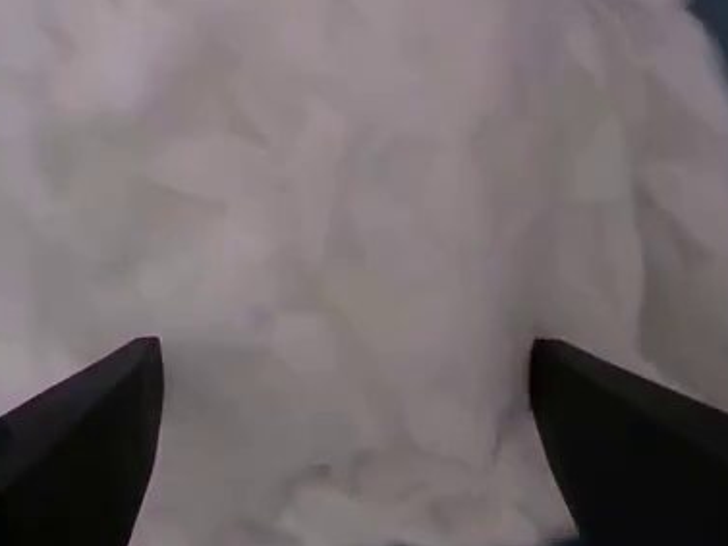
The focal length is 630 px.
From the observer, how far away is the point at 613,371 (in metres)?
0.093

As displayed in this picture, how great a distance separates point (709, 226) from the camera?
11.9 cm

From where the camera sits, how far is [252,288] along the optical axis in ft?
0.378

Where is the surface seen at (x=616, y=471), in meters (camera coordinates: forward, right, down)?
(0.086, 0.032, 0.026)

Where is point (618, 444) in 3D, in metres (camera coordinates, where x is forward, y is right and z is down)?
(0.085, 0.032, 0.022)

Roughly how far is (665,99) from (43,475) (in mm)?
117

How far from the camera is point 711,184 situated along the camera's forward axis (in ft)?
0.389

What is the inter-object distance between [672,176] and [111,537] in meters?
0.111

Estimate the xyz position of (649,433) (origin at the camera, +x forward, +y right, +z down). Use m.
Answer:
(0.080, 0.034, 0.019)

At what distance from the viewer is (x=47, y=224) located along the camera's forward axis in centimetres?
12.5

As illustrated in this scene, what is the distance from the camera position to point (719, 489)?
70 mm

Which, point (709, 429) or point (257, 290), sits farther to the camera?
point (257, 290)

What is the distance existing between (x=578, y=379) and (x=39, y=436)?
7.2 cm

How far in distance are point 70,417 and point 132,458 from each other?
0.018m

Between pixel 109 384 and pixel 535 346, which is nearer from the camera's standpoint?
pixel 109 384

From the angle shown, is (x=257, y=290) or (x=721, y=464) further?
(x=257, y=290)

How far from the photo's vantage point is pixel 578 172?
0.384 feet

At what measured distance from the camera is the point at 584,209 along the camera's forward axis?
118 mm

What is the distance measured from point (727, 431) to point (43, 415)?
7.8cm

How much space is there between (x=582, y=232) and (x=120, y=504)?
89 mm

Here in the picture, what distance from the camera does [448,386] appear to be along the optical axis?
0.115 meters
